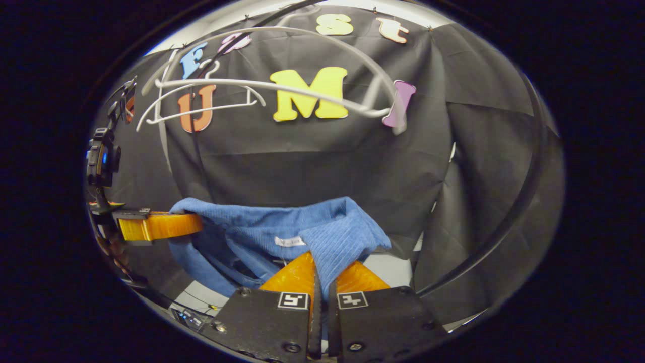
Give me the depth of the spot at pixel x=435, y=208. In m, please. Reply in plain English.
From the lens, the spot at pixel x=435, y=208 is about 0.782 m away.
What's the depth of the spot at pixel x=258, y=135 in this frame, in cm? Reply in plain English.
Measured from the camera, the spot at pixel x=258, y=135 is 70.6 cm away.
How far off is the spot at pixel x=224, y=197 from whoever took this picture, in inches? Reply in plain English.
The z-distance from the camera to the spot at pixel x=224, y=197 is 33.4 in.
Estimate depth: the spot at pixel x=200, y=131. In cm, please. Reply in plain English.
The spot at pixel x=200, y=131 sits 62.8 cm from the camera.
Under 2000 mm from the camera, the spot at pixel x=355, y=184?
yes
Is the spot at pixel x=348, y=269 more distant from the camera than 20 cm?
no
